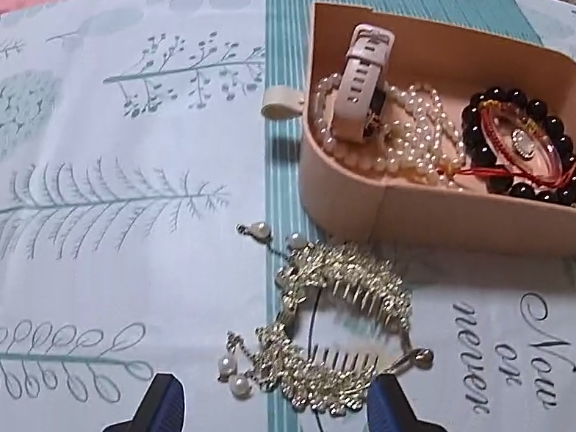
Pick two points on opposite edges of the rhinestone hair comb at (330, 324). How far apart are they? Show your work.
Real size ~ 7.2 cm
Edge pixels: (319, 410), (341, 244)
Size in the image = sqrt((341 - 319)**2 + (410 - 244)**2) = 167 px
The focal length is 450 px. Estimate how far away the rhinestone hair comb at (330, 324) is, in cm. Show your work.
Depth = focal length * real size / size in the image = 450 * 7.2 / 167 = 19.4 cm
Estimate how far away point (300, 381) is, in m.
0.182
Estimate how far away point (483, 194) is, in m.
0.171
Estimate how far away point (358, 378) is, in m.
0.184
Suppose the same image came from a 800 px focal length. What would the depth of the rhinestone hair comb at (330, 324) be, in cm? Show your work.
Depth = focal length * real size / size in the image = 800 * 7.2 / 167 = 34.5 cm
